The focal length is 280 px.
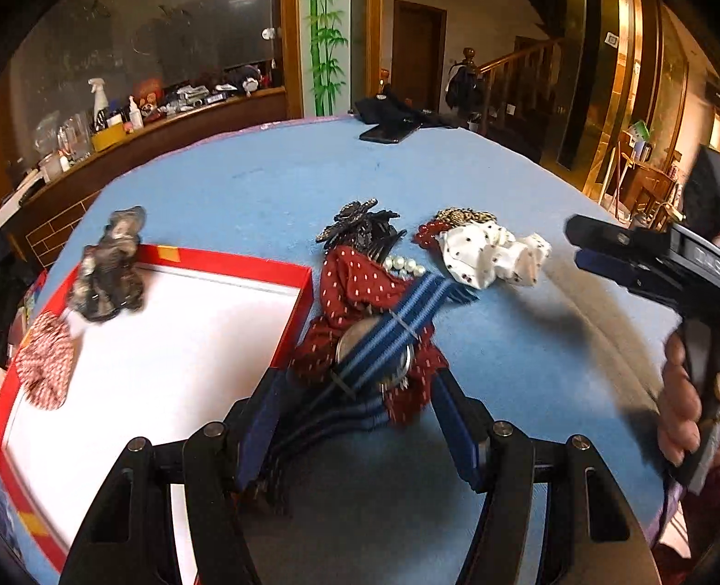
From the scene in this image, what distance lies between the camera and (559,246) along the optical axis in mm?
264

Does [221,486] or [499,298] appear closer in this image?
[221,486]

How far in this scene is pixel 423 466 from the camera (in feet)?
0.40

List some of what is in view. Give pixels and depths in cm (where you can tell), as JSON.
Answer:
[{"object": "striped scarf", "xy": [374, 355], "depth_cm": 13.3}, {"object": "grey scrunchie", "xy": [110, 268]}, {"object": "red box", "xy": [233, 262], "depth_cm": 19.8}]

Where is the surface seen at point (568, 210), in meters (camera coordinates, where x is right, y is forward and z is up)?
(0.317, 0.331, 0.127)

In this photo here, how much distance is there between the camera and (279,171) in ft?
1.21

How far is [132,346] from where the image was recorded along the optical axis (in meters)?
0.16

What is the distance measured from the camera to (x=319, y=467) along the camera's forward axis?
124 millimetres

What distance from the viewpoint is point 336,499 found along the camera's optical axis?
11.2 centimetres

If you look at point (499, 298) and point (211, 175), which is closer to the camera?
point (499, 298)

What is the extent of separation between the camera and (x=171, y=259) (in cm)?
20.8

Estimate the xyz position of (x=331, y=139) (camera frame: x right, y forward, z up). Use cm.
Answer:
(-5.3, 48.2, 29.2)

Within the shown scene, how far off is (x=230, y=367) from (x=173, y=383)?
4.3 centimetres

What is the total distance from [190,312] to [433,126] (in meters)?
0.64

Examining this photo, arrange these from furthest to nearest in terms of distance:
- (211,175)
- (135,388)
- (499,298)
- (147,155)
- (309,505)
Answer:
(147,155) > (211,175) > (499,298) > (135,388) > (309,505)

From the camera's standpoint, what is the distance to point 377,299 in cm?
14.5

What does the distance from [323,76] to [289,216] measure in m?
0.82

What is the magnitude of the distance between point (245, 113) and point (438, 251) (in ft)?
2.36
